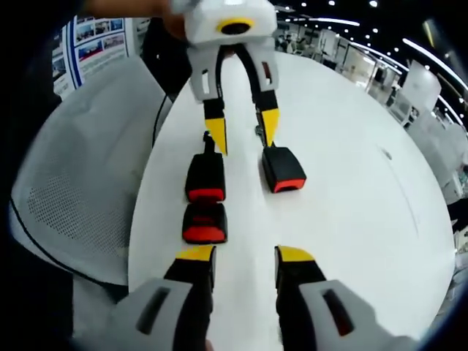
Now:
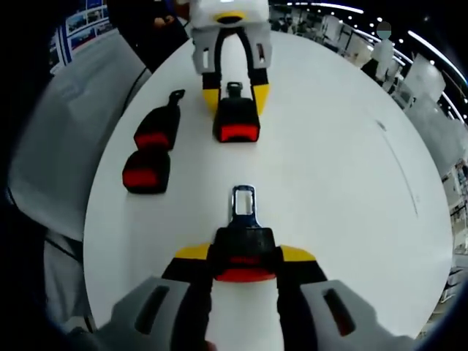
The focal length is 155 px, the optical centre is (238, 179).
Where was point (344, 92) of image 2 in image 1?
[352, 122]
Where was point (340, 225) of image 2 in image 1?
[358, 251]
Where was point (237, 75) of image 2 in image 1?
hidden
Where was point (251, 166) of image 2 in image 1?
[294, 213]
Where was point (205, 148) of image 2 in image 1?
[254, 199]
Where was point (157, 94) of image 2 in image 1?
[188, 132]
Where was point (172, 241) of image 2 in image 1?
[238, 283]
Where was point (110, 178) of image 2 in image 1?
[156, 227]
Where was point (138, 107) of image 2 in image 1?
[168, 146]
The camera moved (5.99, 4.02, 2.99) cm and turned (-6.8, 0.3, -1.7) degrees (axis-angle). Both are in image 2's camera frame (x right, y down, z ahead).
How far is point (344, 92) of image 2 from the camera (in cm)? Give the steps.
In image 1: (352, 122)
Lens distortion: too large to triangulate
Estimated depth ≈ 31.5 cm
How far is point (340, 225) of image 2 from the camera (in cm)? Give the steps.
In image 1: (358, 251)
Lens distortion: too large to triangulate
Estimated depth ≈ 14.4 cm
